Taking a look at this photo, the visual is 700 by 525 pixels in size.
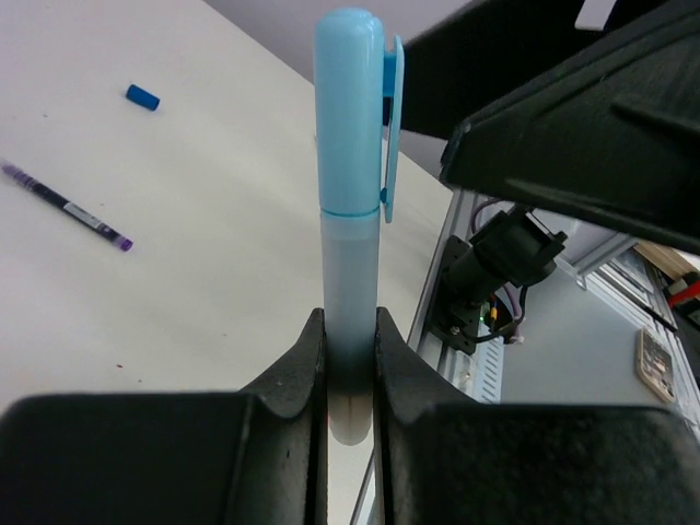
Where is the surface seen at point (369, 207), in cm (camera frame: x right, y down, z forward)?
(0.3, -1.3, 9.6)

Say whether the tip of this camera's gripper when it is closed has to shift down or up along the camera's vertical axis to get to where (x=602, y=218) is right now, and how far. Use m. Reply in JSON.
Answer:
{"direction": "up", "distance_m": 0.029}

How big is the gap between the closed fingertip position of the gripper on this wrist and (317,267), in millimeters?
322

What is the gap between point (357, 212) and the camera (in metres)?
0.10

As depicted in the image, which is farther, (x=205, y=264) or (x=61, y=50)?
(x=61, y=50)

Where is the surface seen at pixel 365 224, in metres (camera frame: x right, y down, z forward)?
(0.002, -0.009, 0.097)

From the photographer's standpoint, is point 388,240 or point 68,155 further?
point 388,240

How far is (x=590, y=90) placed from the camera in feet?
0.26

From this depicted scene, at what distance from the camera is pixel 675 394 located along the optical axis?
70.8 centimetres

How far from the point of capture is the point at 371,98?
0.08 meters

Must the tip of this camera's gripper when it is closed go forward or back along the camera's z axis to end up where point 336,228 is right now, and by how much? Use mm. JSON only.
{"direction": "back", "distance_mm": 52}

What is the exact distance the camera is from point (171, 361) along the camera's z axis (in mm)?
325

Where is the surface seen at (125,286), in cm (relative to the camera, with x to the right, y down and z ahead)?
(-18.5, 1.7, 34.0)

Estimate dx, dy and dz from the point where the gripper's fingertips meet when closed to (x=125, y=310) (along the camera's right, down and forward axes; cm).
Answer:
(-17.7, 1.6, 18.0)

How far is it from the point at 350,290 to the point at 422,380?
0.03 metres

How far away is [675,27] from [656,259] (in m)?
1.12

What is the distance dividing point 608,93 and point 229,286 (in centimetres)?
35.7

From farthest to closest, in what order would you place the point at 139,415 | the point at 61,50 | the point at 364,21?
1. the point at 61,50
2. the point at 364,21
3. the point at 139,415

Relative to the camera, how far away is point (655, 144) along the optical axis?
0.285 ft

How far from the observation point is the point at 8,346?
27.5cm

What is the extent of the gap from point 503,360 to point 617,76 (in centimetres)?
50.5

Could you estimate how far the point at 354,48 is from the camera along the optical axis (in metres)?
0.08

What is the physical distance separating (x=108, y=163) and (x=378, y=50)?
0.40 meters

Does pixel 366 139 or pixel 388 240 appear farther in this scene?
pixel 388 240

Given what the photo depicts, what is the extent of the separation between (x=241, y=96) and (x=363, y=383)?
21.98 inches

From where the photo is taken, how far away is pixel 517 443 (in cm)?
3.2

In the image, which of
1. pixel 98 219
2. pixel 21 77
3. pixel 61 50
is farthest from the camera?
pixel 61 50
